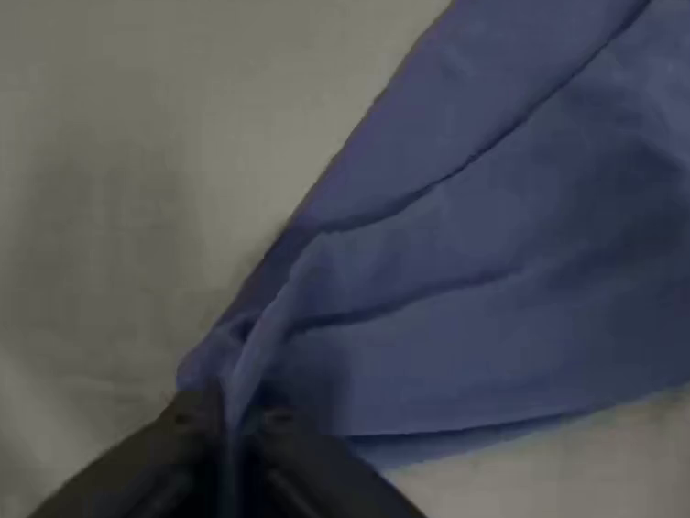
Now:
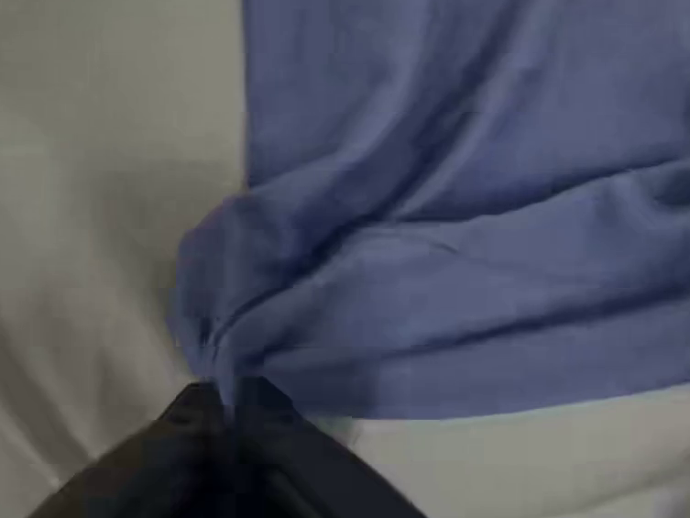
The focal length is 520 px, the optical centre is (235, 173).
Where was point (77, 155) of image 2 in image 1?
hidden
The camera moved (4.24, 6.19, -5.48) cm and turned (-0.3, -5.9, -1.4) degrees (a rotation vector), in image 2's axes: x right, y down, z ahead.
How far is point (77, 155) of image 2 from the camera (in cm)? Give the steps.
Match in image 1: hidden, so can't triangulate
Estimated depth ≈ 16.0 cm
